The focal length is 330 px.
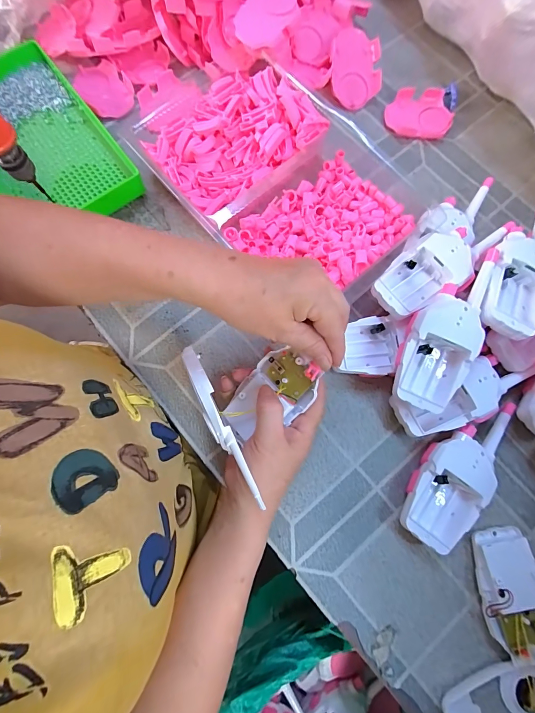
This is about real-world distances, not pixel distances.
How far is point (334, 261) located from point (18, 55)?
1.565 feet

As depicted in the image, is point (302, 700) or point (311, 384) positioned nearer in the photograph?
point (311, 384)

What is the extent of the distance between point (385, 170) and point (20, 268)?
1.376 feet

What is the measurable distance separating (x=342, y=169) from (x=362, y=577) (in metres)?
0.449

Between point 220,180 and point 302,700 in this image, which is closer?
point 220,180

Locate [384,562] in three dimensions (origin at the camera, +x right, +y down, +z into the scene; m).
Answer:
(0.118, 0.208, 0.333)

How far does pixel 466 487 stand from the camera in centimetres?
32.8

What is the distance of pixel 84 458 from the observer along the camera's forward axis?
8.03 inches

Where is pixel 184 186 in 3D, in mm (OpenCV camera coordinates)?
(-95, -196, 378)

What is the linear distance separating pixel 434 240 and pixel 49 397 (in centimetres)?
36.6

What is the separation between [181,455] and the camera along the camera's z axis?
0.322 meters

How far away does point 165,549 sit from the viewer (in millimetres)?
228

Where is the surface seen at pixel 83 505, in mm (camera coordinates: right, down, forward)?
(-106, 86, 190)

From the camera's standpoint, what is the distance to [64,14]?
1.408ft

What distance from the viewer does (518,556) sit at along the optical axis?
315 mm

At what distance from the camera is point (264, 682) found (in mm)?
370

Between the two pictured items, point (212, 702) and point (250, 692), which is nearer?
point (212, 702)

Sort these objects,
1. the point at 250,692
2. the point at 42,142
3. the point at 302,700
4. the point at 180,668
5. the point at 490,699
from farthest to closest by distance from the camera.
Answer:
the point at 302,700
the point at 42,142
the point at 250,692
the point at 490,699
the point at 180,668

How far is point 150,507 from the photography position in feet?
0.761

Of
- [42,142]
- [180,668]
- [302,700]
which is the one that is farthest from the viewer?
[302,700]

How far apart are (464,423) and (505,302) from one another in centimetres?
13.1

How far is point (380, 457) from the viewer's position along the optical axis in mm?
351

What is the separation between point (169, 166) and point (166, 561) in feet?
1.312
